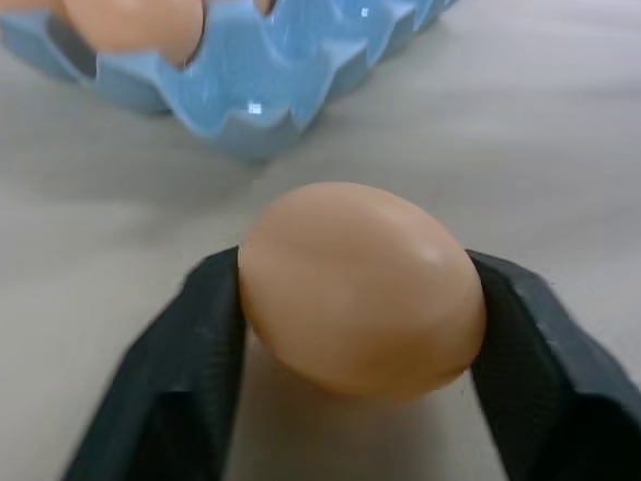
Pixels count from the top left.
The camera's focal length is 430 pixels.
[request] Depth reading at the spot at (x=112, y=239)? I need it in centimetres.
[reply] Maybe 11.6 cm.
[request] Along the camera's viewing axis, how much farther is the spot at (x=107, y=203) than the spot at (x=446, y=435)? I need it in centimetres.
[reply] About 4.5 cm further away.
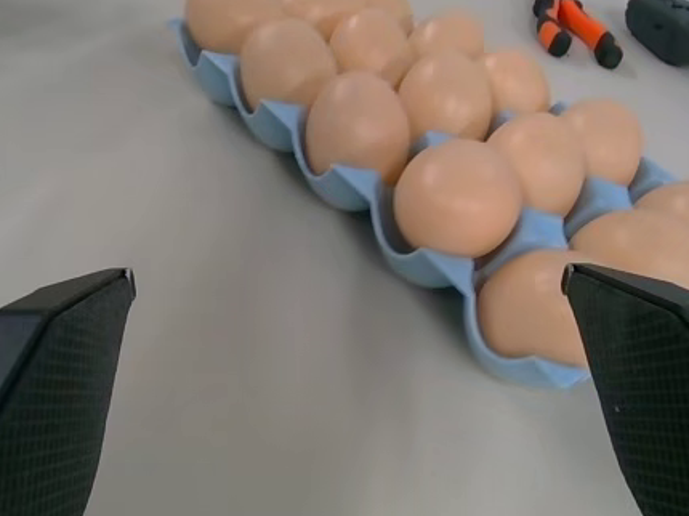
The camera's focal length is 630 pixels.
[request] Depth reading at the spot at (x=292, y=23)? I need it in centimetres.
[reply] Maybe 26.8 cm.
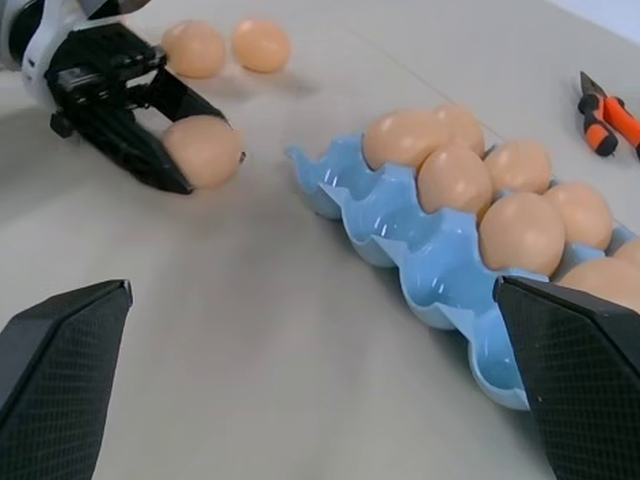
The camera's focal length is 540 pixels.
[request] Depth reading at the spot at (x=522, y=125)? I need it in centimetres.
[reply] Maybe 46.2 cm.
